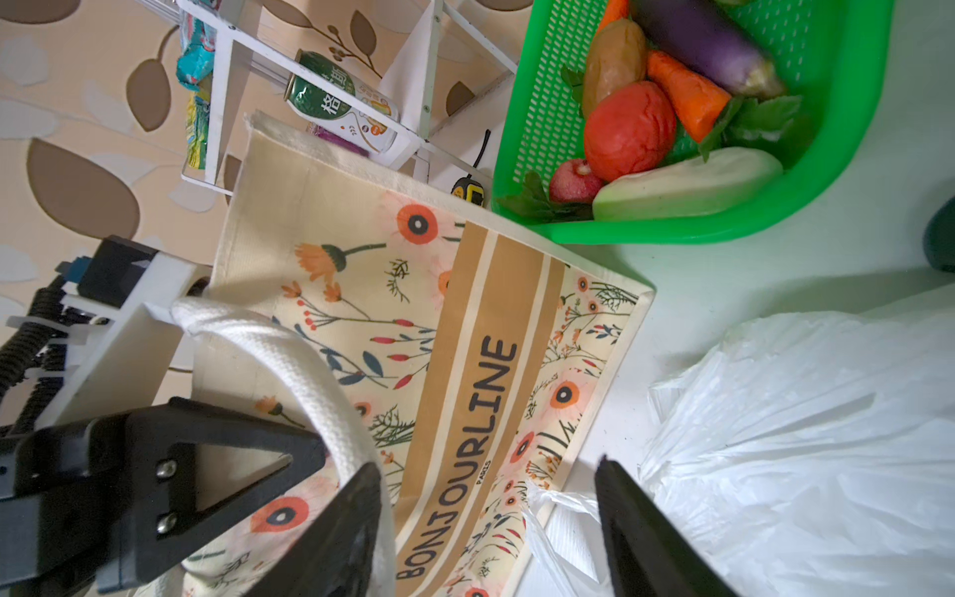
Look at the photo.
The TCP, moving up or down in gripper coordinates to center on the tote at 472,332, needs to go 38 mm down.
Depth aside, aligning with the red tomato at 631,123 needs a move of 118 mm right and 79 mm up.
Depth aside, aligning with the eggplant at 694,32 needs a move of 171 mm right and 141 mm up.
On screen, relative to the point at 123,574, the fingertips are higher.
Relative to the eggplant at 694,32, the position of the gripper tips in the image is lower.
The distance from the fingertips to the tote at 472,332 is 134 mm.
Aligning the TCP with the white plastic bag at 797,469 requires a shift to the right.
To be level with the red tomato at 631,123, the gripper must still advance 233 mm.
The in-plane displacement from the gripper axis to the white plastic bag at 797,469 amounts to 170 mm right and 77 mm down.
